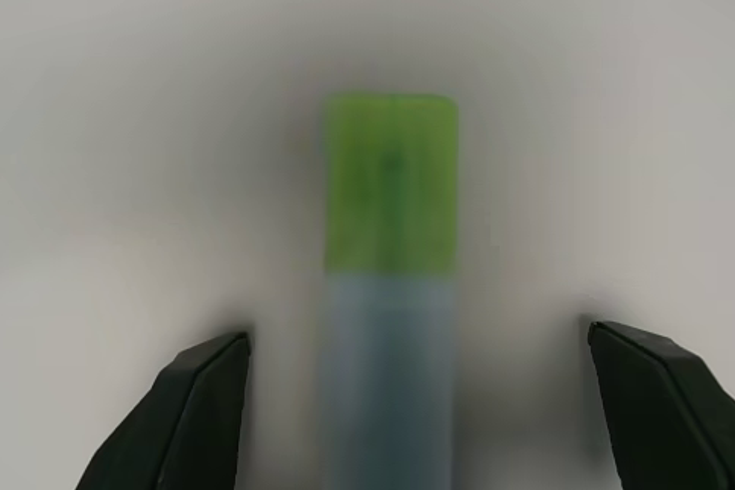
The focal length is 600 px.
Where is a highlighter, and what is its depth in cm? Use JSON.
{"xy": [389, 342], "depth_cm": 11.9}
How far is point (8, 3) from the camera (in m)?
0.129
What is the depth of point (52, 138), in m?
0.128
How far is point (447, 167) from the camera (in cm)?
12.2
